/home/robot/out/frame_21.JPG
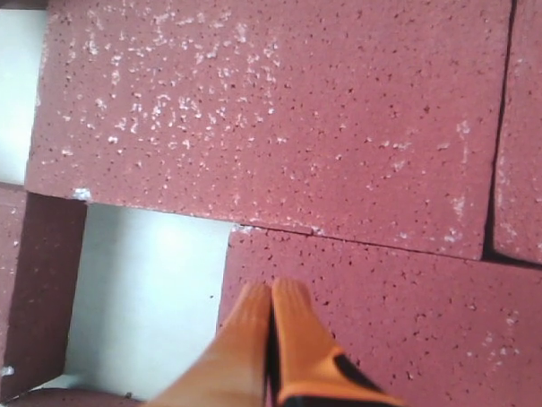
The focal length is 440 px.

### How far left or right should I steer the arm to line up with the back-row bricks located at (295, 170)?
Right 0.4 inches.

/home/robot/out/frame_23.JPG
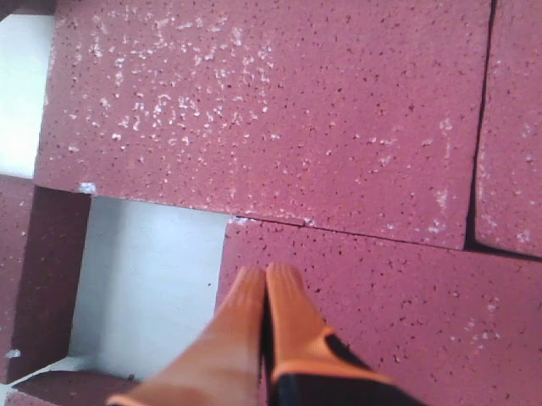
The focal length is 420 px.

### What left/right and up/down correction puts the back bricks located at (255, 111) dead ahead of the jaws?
Left 0.2 inches, up 1.3 inches.

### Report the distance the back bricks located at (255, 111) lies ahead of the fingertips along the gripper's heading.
About 4.4 inches.

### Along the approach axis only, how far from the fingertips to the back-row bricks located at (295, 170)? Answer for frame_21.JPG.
About 3.7 inches.

